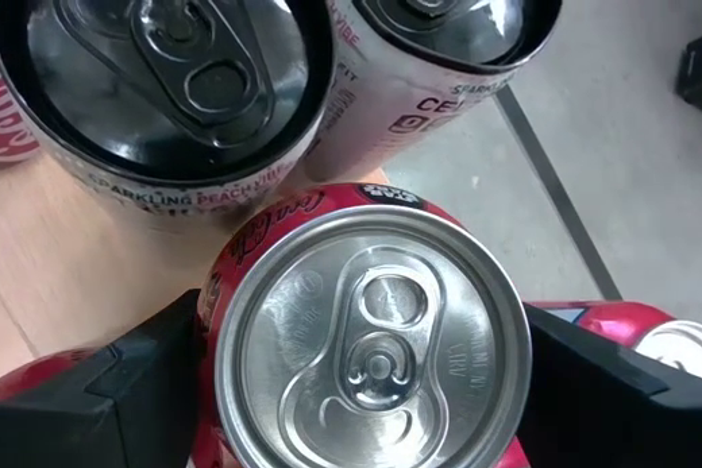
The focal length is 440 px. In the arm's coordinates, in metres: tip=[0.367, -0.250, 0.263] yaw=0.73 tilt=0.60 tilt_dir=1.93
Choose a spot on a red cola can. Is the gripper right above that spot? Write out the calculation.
Red cola can: pixel (681, 343)
Spot straight below the gripper: (359, 313)
Error right in the picture ≈ 0.109 m
Error up in the picture ≈ -0.007 m
Picture right, in the arm's axes = (cos(yaw), sin(yaw)) = (cos(0.73), sin(0.73)) = (0.745, 0.667)
Picture up, in the arm's axes = (-sin(yaw), cos(yaw)) = (-0.667, 0.745)
Move = error right · picture right + error up · picture up = 0.109 · (0.745, 0.667) + (-0.007) · (-0.667, 0.745) = (0.086, 0.067) m
Target = tip + move = (0.367, -0.250) + (0.086, 0.067) = (0.453, -0.183) m
Distance to move = √(0.086² + 0.067²) = 0.109 m
Lined up (within 0.02 m)? 0.109 ≥ 0.02, so no
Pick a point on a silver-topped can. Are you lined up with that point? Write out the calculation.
Silver-topped can: pixel (366, 364)
Spot straight below the gripper: (359, 313)
Error right in the picture ≈ -0.011 m
Error up in the picture ≈ -0.009 m
Picture right, in the arm's axes = (cos(yaw), sin(yaw)) = (cos(0.73), sin(0.73)) = (0.745, 0.667)
Picture up, in the arm's axes = (-sin(yaw), cos(yaw)) = (-0.667, 0.745)
Move = error right · picture right + error up · picture up = -0.011 · (0.745, 0.667) + (-0.009) · (-0.667, 0.745) = (-0.002, -0.014) m
Target = tip + move = (0.367, -0.250) + (-0.002, -0.014) = (0.365, -0.264) m
Distance to move = √((-0.002)² + (-0.014)²) = 0.014 m
Lined up (within 0.02 m)? 0.014 < 0.02, so yes
